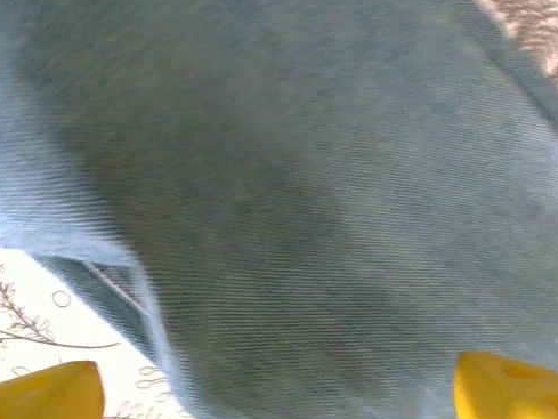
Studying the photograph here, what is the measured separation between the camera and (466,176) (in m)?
0.183

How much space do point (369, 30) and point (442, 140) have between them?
51 mm

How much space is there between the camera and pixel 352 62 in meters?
0.162

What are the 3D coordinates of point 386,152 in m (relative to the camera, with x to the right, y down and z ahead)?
(0.040, -0.021, 0.168)

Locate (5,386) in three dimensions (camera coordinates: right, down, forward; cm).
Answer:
(-5.0, 3.2, 7.8)

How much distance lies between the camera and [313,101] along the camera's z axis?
6.17 inches

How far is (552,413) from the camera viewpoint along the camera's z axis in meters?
0.066

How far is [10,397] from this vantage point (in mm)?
73

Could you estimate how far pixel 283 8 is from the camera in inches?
5.97

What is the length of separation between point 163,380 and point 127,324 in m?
0.030

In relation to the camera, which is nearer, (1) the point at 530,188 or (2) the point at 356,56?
(2) the point at 356,56

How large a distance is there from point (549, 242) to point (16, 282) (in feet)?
0.709

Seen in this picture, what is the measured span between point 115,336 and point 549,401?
0.459ft

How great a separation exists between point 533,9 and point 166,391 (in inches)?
8.59

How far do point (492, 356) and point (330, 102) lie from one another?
10.1cm

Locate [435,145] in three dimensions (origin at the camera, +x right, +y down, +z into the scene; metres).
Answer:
(0.061, -0.025, 0.176)

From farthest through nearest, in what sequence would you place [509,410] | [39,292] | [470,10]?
[470,10], [39,292], [509,410]

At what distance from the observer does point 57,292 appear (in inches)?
6.12

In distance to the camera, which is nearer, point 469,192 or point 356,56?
point 356,56

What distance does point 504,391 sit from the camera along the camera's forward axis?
2.92 inches

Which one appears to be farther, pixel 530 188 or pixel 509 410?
pixel 530 188

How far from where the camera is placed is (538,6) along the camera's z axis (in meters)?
0.192

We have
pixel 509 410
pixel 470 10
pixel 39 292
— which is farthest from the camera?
pixel 470 10
